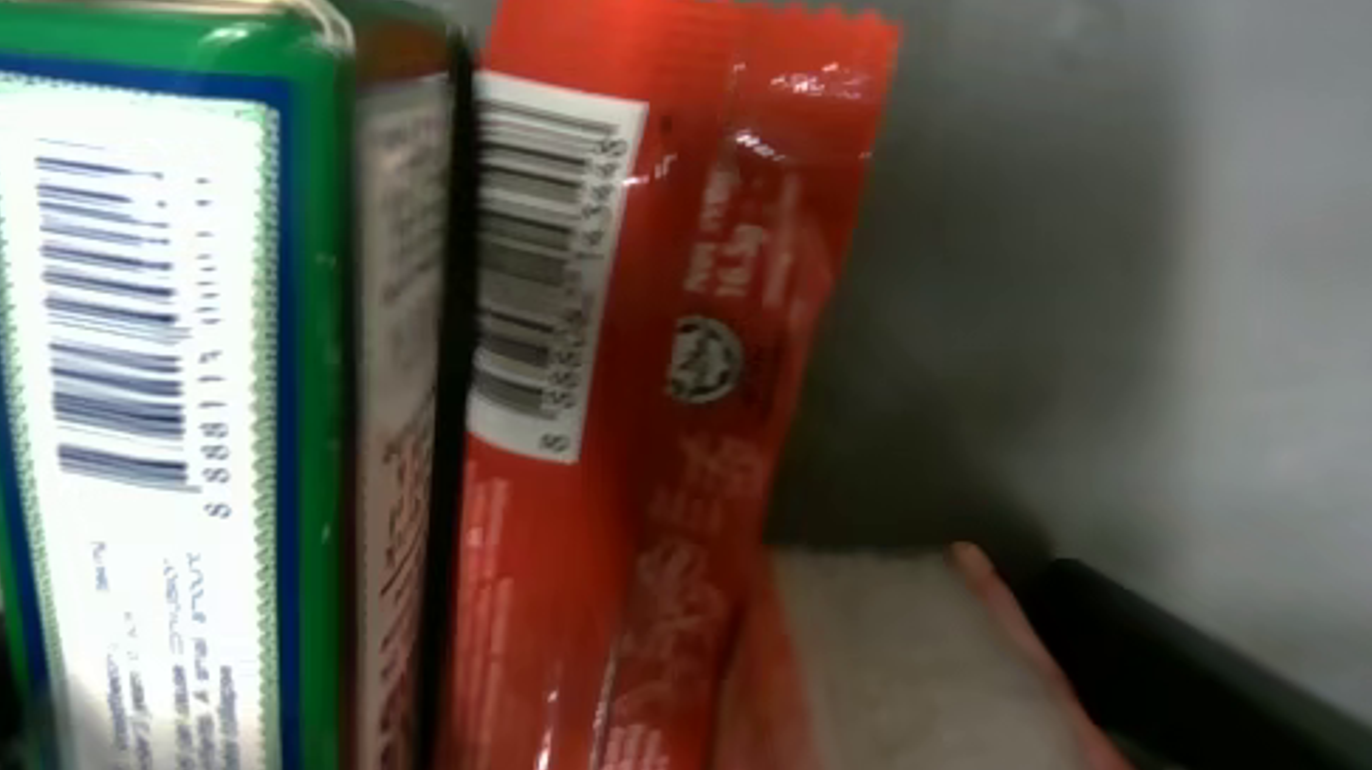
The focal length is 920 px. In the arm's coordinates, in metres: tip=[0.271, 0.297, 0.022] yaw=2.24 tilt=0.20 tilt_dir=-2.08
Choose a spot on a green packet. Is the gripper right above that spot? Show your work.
Green packet: pixel (201, 100)
Going straight down, the gripper lands at: (571, 612)
Offset right in the image ~ -0.020 m
Offset up in the image ~ 0.053 m
Image right, in the arm's axes = (cos(yaw), sin(yaw)) = (cos(2.24), sin(2.24)) = (-0.620, 0.784)
Image up, in the arm's axes = (-sin(yaw), cos(yaw)) = (-0.784, -0.620)
Move = offset right * image right + offset up * image up = -0.020 * (-0.620, 0.784) + 0.053 * (-0.784, -0.620) = (-0.029, -0.049) m
Target = tip + move = (0.271, 0.297) + (-0.029, -0.049) = (0.242, 0.248) m
Distance to move = sqrt((-0.029)**2 + (-0.049)**2) = 0.057 m
Lined up (within 0.02 m)? 0.057 >= 0.02, so no
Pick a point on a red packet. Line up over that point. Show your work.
Red packet: pixel (678, 102)
Going straight down, the gripper lands at: (571, 612)
Offset right in the image ~ 0.009 m
Offset up in the image ~ 0.052 m
Image right, in the arm's axes = (cos(yaw), sin(yaw)) = (cos(2.24), sin(2.24)) = (-0.620, 0.784)
Image up, in the arm's axes = (-sin(yaw), cos(yaw)) = (-0.784, -0.620)
Move = offset right * image right + offset up * image up = 0.009 * (-0.620, 0.784) + 0.052 * (-0.784, -0.620) = (-0.046, -0.025) m
Target = tip + move = (0.271, 0.297) + (-0.046, -0.025) = (0.225, 0.272) m
Distance to move = sqrt((-0.046)**2 + (-0.025)**2) = 0.052 m
Lined up before the move (within 0.02 m)? 0.052 >= 0.02, so no
